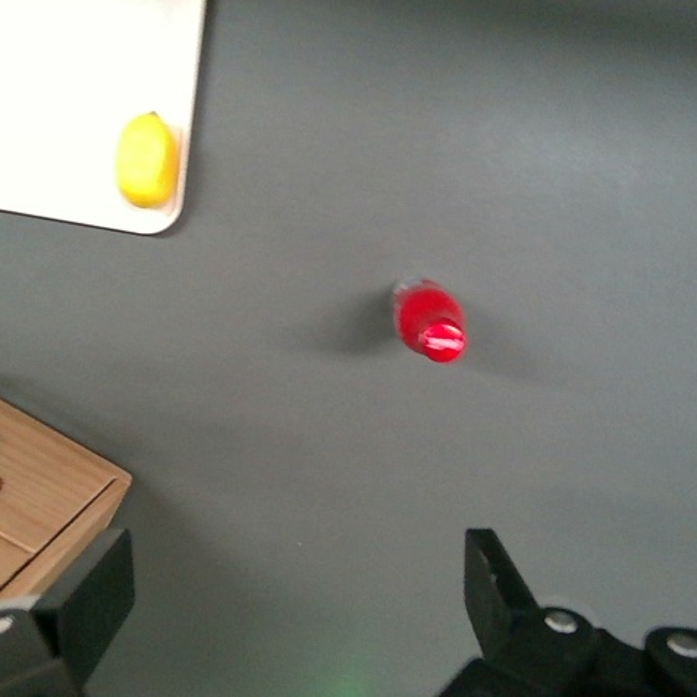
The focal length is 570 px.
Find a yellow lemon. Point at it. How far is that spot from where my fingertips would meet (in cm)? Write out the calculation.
Where the fingertips would meet: at (292, 539), depth ≈ 15.5 cm
Yellow lemon: at (147, 154), depth ≈ 48.9 cm
Forward = object depth - fingertip depth = 48.9 - 15.5 = 33.4 cm
Right of the fingertips ≈ -14.7 cm
Down from the fingertips ≈ -21.9 cm
Total distance = √(forward² + right² + down²) = √(33.4² + (-14.7)² + (-21.9)²) = 42.6 cm
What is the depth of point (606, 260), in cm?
53.9
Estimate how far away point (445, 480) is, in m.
0.59
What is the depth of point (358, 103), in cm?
51.8
